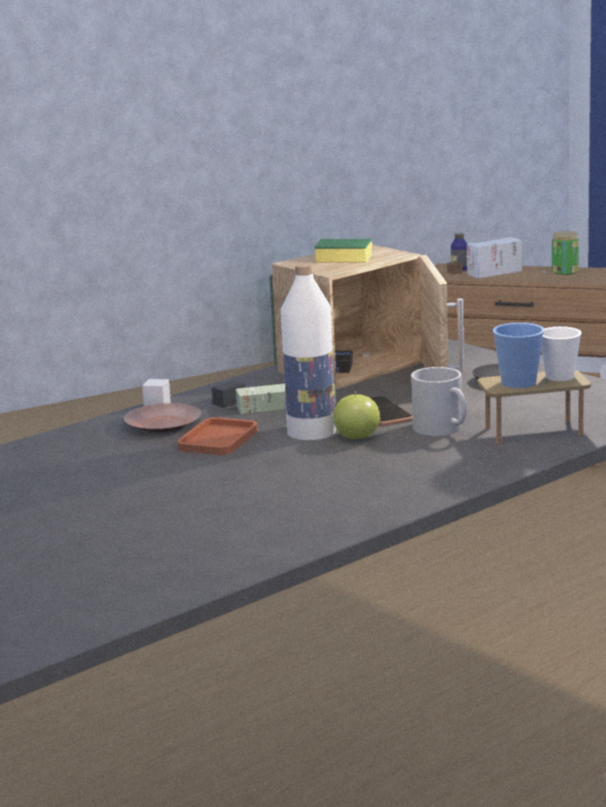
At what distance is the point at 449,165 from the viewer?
6.228 m

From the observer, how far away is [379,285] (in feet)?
10.773

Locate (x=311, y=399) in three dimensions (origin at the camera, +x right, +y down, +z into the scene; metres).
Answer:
(0.015, -0.008, 2.812)

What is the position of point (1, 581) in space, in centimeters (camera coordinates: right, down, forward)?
(-44.2, 26.1, 232.1)

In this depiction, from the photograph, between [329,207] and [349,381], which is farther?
[329,207]

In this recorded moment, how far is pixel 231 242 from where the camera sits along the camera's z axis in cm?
588.4

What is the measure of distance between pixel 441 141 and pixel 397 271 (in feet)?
10.057

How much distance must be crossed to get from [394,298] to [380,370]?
168 mm

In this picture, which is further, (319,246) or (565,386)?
(319,246)

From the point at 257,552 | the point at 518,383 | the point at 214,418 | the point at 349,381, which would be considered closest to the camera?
the point at 257,552

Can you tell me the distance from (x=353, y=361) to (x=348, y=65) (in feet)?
9.515

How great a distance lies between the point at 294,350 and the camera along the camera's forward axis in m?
2.790

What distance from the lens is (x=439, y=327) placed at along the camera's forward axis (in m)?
2.991

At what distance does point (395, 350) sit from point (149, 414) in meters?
0.586

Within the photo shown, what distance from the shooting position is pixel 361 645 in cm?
383.0

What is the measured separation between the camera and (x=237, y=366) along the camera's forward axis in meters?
6.034

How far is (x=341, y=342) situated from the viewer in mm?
3328

